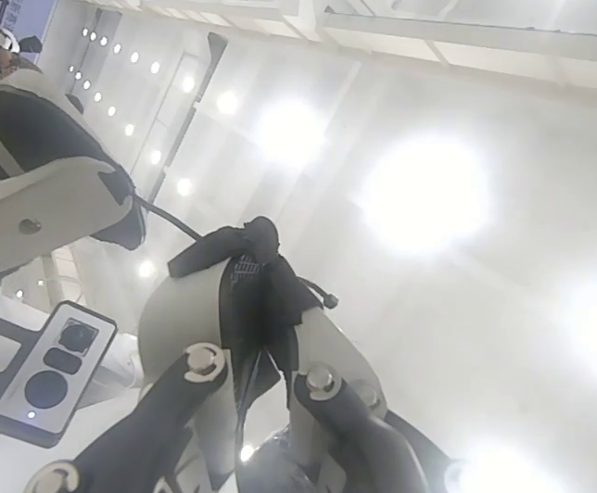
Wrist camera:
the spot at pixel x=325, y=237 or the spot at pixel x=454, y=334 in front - The spot at pixel x=454, y=334.
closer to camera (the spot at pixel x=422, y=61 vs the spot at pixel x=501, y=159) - The spot at pixel x=501, y=159.
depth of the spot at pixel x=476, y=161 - 13.5ft.
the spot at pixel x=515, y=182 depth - 12.8ft.
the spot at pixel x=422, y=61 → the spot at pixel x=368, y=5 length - 4.4ft.
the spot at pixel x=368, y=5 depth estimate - 17.8ft.
